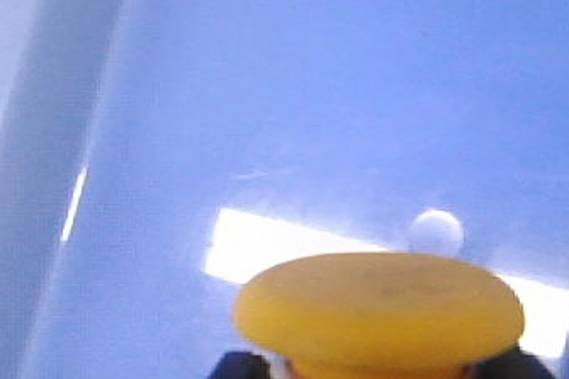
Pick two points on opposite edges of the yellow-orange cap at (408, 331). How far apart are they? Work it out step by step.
Physical span ≈ 3.8 cm
Edge pixels: (242, 331), (520, 331)
Span in the image = 520 - 242 = 278 px
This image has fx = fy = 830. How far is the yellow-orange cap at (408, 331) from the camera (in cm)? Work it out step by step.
Depth = focal length * physical span / span in the image = 830 * 3.8 / 278 = 11.3 cm
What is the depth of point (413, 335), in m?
0.104
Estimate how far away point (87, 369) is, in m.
0.237
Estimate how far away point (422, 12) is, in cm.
23.9
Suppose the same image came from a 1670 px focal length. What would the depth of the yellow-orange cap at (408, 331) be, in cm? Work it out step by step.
Depth = focal length * physical span / span in the image = 1670 * 3.8 / 278 = 22.8 cm
